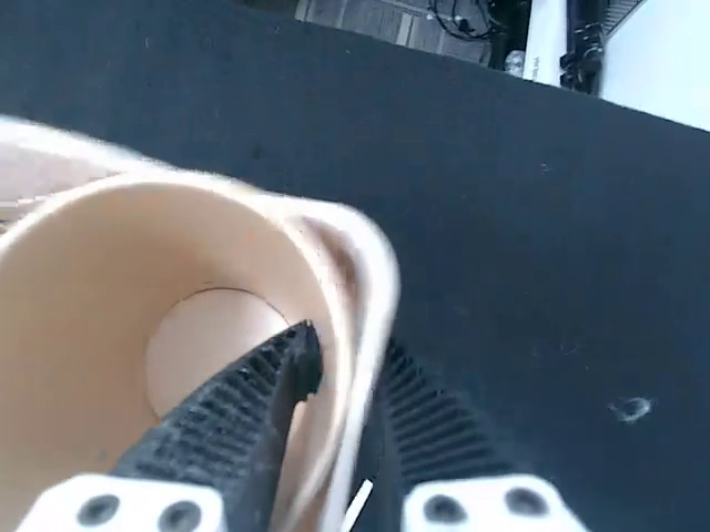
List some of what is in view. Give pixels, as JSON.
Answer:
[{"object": "cup", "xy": [200, 333]}]

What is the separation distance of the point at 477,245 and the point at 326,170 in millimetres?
90

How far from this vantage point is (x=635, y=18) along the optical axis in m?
0.690

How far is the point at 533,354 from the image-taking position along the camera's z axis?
0.261 m

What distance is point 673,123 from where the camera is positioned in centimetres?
29.8

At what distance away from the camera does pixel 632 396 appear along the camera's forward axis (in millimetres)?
263

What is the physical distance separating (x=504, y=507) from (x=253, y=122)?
0.234 m

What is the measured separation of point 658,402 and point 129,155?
0.991ft

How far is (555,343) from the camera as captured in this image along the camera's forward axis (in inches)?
10.39

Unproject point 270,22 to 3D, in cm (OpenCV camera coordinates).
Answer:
(-4.4, -13.2, 28.0)

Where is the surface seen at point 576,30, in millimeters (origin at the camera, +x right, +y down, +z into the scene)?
(323, -327, 719)

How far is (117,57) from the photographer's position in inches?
10.47

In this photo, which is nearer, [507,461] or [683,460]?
[507,461]

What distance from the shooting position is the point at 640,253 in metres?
0.279

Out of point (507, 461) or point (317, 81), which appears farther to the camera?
point (317, 81)

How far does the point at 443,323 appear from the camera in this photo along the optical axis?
0.849ft

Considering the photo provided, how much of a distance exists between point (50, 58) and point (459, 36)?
0.690 m
